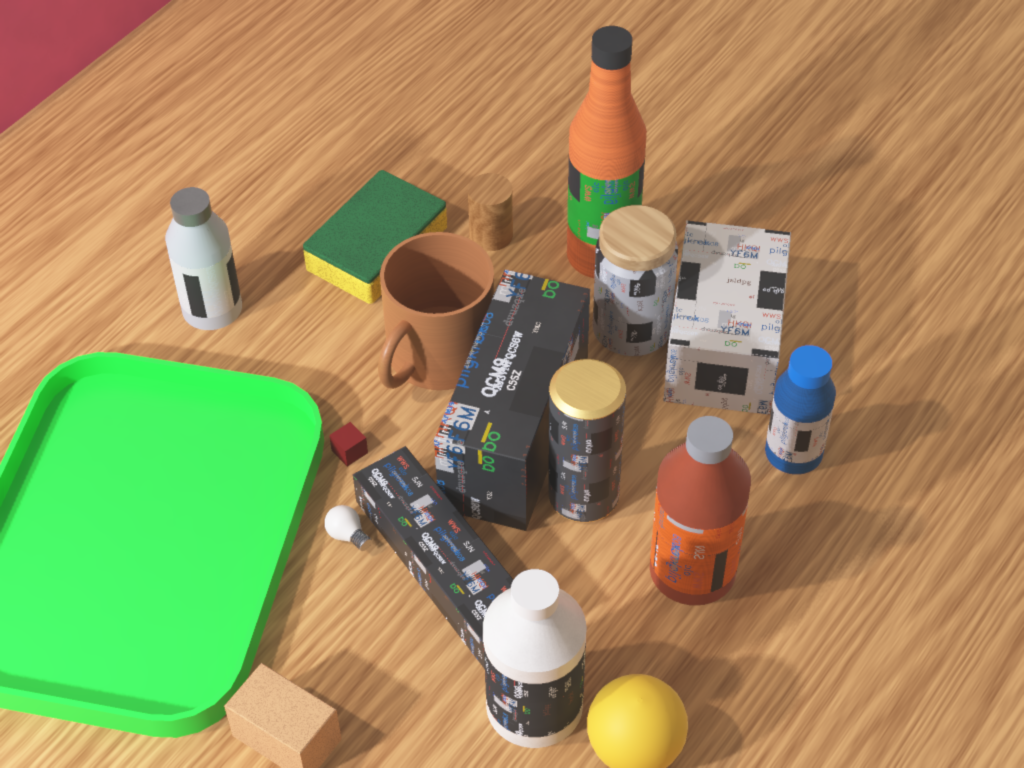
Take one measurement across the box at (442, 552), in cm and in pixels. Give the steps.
True size ~ 5.4 cm
Endpoints: (413, 575), (472, 530)
Size in the image = sqrt((472 - 413)**2 + (575 - 530)**2) = 74 px
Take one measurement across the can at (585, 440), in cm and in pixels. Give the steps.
True size ~ 5.1 cm
Endpoints: (549, 440), (622, 441)
Size in the image = sqrt((622 - 549)**2 + (441 - 440)**2) = 73 px
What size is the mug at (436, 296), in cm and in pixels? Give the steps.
True size ~ 12.2 cm
Endpoints: (434, 389), (438, 232)
Size in the image = sqrt((438 - 434)**2 + (389 - 232)**2) = 157 px
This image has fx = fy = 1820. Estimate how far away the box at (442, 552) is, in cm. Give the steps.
Depth = focal length * true size / size in the image = 1820 * 5.4 / 74 = 132.8 cm
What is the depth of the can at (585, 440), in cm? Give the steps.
Depth = focal length * true size / size in the image = 1820 * 5.1 / 73 = 127.2 cm
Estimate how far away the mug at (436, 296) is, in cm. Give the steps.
Depth = focal length * true size / size in the image = 1820 * 12.2 / 157 = 141.4 cm
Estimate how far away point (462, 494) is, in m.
1.33
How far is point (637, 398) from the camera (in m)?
1.42
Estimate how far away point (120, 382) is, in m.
1.43
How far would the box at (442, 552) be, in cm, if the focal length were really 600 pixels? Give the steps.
Depth = focal length * true size / size in the image = 600 * 5.4 / 74 = 43.8 cm
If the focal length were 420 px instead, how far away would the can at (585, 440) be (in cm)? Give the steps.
Depth = focal length * true size / size in the image = 420 * 5.1 / 73 = 29.3 cm
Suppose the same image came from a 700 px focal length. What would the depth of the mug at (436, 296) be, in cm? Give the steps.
Depth = focal length * true size / size in the image = 700 * 12.2 / 157 = 54.4 cm
